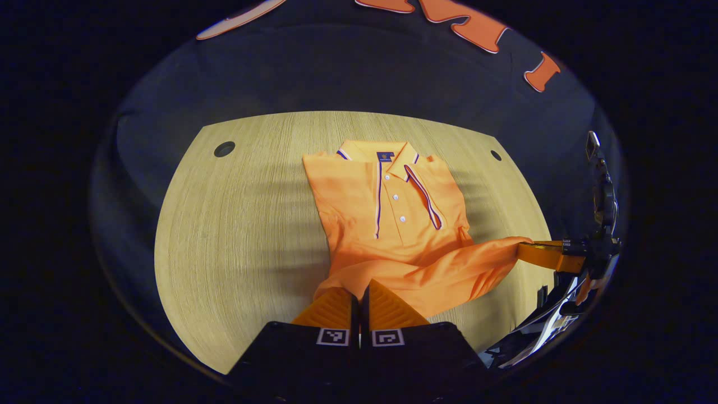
closest between the spot at (244, 109) and the spot at (297, 262): The spot at (297, 262)
the wooden table at (240, 236)–the orange polo shirt at (392, 219) distance: 250 mm
sensor-to-orange polo shirt at (392, 219) distance: 292 mm
